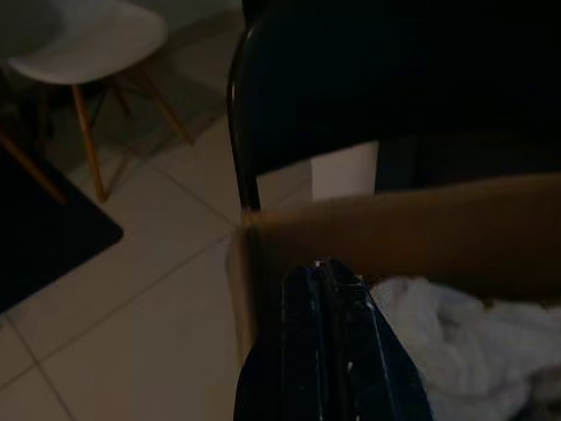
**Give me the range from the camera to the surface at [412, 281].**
432 millimetres

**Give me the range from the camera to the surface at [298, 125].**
516 millimetres

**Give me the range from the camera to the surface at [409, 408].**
64 millimetres

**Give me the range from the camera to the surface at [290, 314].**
82 millimetres

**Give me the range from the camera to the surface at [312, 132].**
522 millimetres

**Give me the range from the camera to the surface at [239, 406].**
76 millimetres

